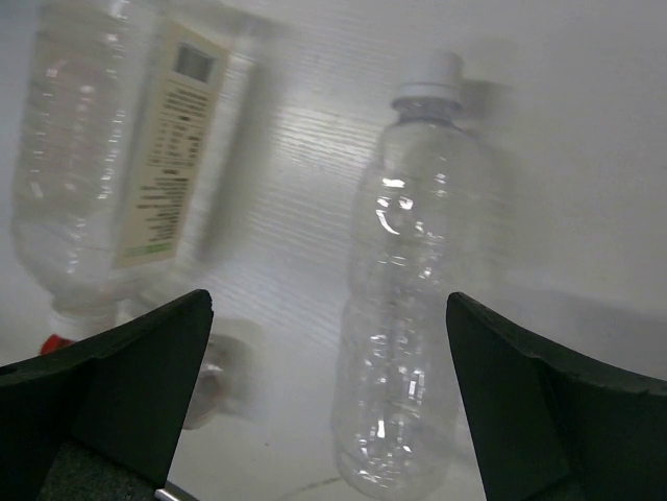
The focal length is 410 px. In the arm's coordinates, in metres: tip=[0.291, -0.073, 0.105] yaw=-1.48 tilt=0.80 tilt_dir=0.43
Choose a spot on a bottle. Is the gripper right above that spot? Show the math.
Bottle: pixel (418, 227)
Spot straight below the gripper: (386, 260)
Error right in the picture ≈ 0.019 m
Error up in the picture ≈ 0.020 m
Picture right, in the arm's axes = (cos(yaw), sin(yaw)) = (cos(-1.48), sin(-1.48)) = (0.091, -0.996)
Picture up, in the arm's axes = (-sin(yaw), cos(yaw)) = (0.996, 0.091)
Move = error right × picture right + error up × picture up = 0.019 × (0.091, -0.996) + 0.020 × (0.996, 0.091) = (0.022, -0.017) m
New position = tip + move = (0.291, -0.073) + (0.022, -0.017) = (0.313, -0.090) m
Distance to move = √(0.022² + (-0.017)²) = 0.028 m
Lined up (within 0.02 m)? 0.028 ≥ 0.02, so no
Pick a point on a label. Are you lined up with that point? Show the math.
Label: pixel (181, 106)
Spot straight below the gripper: (386, 260)
Error right in the picture ≈ -0.110 m
Error up in the picture ≈ 0.086 m
Picture right, in the arm's axes = (cos(yaw), sin(yaw)) = (cos(-1.48), sin(-1.48)) = (0.091, -0.996)
Picture up, in the arm's axes = (-sin(yaw), cos(yaw)) = (0.996, 0.091)
Move = error right × picture right + error up × picture up = -0.110 × (0.091, -0.996) + 0.086 × (0.996, 0.091) = (0.076, 0.117) m
New position = tip + move = (0.291, -0.073) + (0.076, 0.117) = (0.367, 0.044) m
Distance to move = √(0.076² + 0.117²) = 0.140 m
Lined up (within 0.02 m)? 0.140 ≥ 0.02, so no
